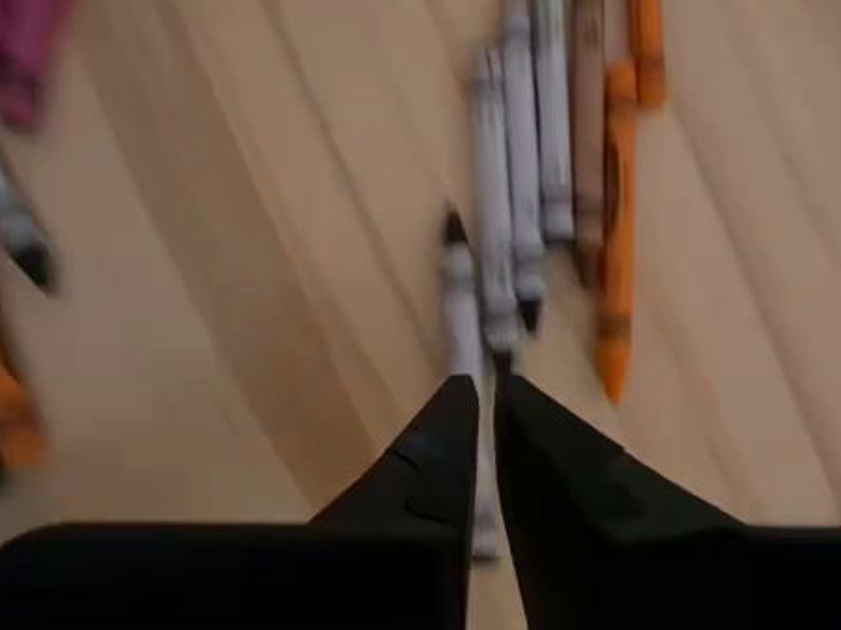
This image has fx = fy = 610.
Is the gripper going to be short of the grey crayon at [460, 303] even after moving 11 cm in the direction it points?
no
